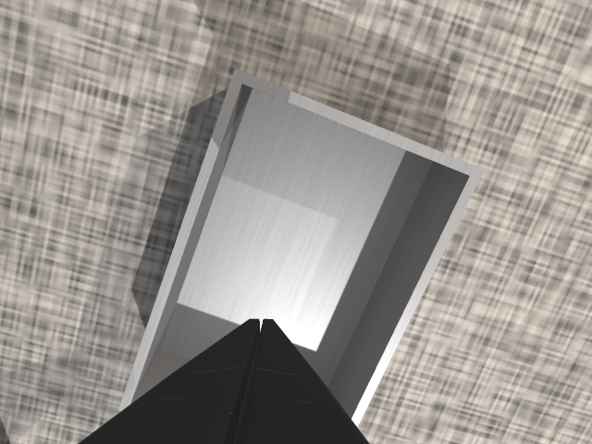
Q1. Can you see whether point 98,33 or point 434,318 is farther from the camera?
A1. Point 434,318

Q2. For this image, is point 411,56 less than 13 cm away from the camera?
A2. No

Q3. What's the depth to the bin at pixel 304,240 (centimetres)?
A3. 23.2 cm

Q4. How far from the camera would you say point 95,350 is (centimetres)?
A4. 24.9 cm

